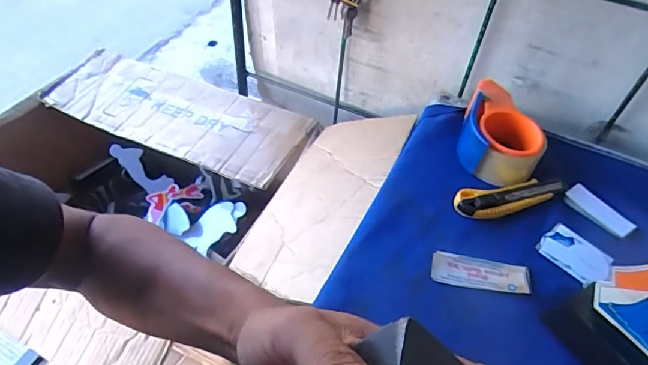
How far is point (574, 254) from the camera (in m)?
0.518
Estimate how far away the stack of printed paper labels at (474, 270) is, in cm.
50.5
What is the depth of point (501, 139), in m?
0.587
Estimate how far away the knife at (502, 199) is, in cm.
56.6
